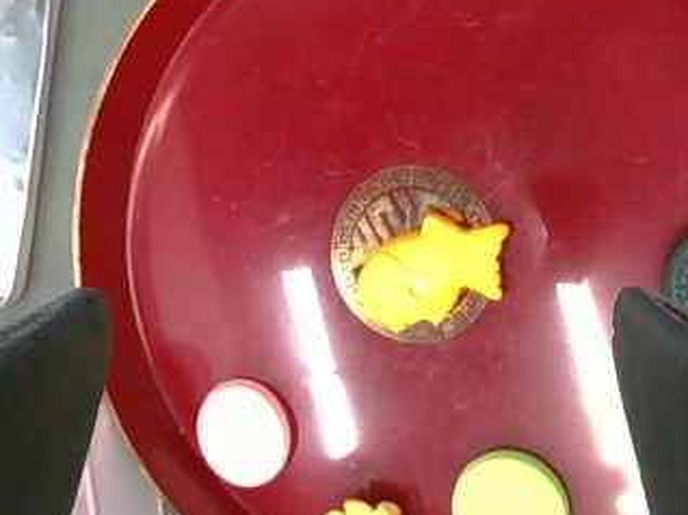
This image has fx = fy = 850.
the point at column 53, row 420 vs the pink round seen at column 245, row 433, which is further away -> The pink round seen at column 245, row 433
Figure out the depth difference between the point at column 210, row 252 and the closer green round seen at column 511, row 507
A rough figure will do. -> 5 cm
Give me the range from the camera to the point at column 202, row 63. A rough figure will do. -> 37 cm
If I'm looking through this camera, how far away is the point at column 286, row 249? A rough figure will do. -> 36 cm
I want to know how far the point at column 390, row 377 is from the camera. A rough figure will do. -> 35 cm
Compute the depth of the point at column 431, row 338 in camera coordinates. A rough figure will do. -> 34 cm
